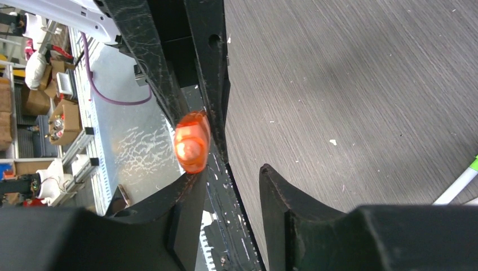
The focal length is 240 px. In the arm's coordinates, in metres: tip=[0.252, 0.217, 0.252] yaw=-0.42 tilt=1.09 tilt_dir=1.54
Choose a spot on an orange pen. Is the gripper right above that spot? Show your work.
Orange pen: pixel (193, 129)
Where the gripper would land: (333, 163)
Error right in the picture: about 0.018 m (measured parallel to the ground, though from here the point appears left of the landing spot)
Error up in the picture: about 0.017 m
Picture right, in the arm's axes = (cos(yaw), sin(yaw)) = (cos(-0.42), sin(-0.42)) = (0.913, -0.408)
Picture up, in the arm's axes = (-sin(yaw), cos(yaw)) = (0.408, 0.913)
Move = error right * picture right + error up * picture up = 0.018 * (0.913, -0.408) + 0.017 * (0.408, 0.913) = (0.023, 0.008) m
New position = tip + move = (0.252, 0.217) + (0.023, 0.008) = (0.275, 0.225) m
Distance to move = sqrt(0.023^2 + 0.008^2) = 0.024 m
Lined up (within 0.02 m)? 0.024 >= 0.02, so no
